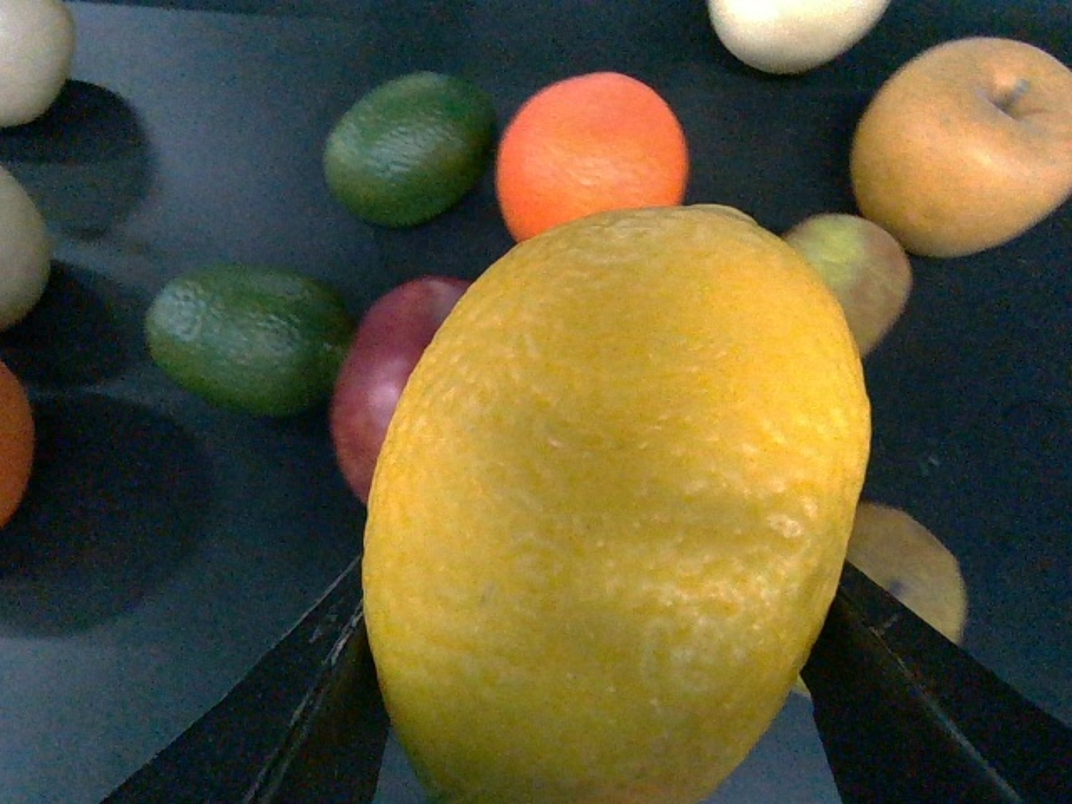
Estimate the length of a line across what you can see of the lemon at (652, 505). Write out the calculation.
True span ≈ 5.8 cm
Edge pixels: (367, 505), (856, 505)
Apparent span = 856 - 367 = 489 px
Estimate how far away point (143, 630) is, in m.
0.237
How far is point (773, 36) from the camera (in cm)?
34.0
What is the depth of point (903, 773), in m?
0.071
